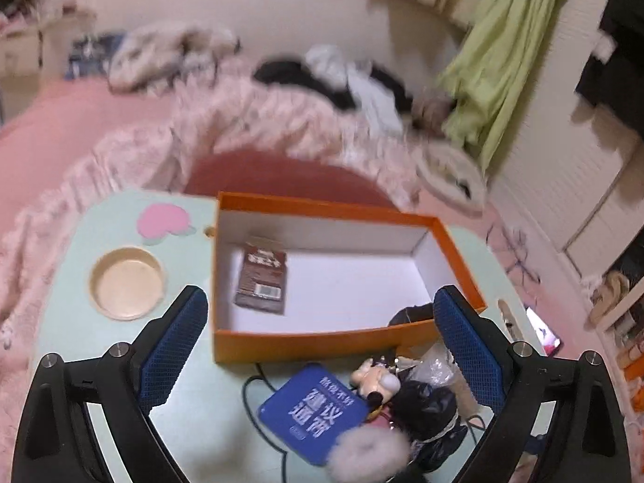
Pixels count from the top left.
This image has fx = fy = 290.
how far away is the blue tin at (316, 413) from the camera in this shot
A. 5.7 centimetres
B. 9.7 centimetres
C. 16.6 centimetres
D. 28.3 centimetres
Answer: C. 16.6 centimetres
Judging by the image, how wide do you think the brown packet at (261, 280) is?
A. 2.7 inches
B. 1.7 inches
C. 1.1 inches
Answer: B. 1.7 inches
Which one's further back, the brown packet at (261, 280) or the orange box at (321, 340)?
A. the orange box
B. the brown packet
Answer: B. the brown packet
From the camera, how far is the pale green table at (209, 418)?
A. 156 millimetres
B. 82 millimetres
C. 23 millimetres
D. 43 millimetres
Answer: A. 156 millimetres
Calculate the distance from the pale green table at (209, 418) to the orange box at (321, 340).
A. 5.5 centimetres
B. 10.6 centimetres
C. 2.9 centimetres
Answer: B. 10.6 centimetres
